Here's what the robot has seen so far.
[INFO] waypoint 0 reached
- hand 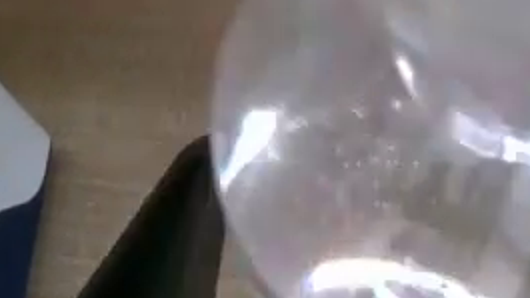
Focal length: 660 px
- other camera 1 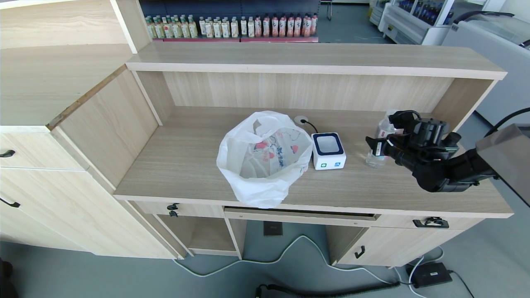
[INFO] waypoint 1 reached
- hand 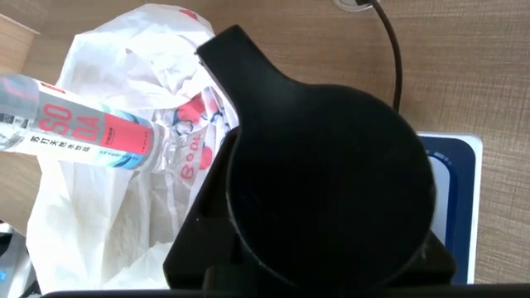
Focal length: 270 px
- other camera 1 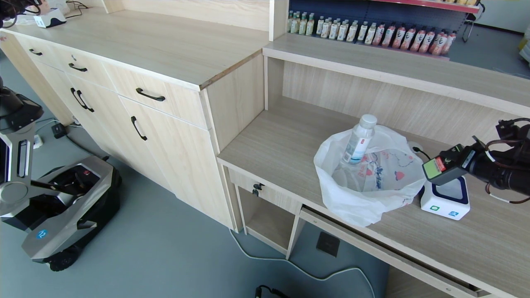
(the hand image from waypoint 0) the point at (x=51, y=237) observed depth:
0.215m.
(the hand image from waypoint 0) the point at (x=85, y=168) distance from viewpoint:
0.225m.
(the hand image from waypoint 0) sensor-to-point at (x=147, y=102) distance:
0.235m.
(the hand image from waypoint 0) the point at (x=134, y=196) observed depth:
0.219m.
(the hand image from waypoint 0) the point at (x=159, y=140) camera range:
0.228m.
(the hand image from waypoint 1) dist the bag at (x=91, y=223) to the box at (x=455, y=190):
0.359m.
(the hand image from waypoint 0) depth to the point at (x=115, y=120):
0.233m.
